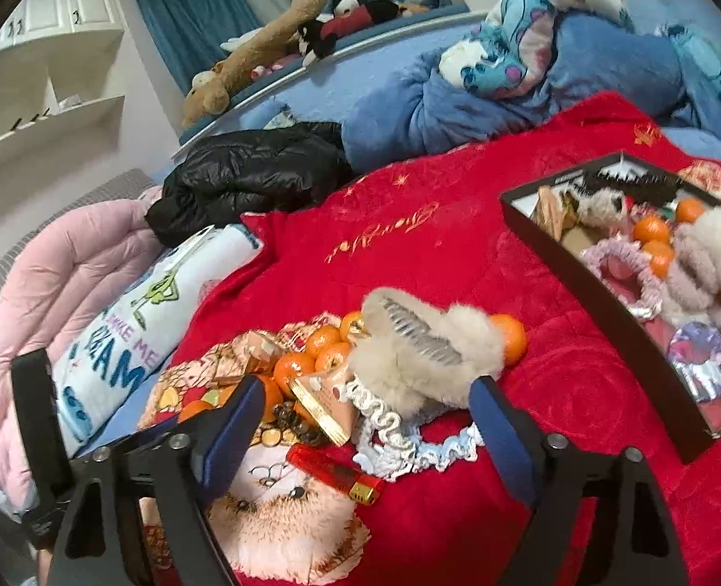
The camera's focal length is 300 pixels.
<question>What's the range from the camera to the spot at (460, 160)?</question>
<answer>About 501 mm</answer>
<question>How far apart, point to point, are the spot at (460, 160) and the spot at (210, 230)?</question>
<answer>About 576 mm</answer>
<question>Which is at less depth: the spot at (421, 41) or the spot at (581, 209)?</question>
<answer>The spot at (581, 209)</answer>
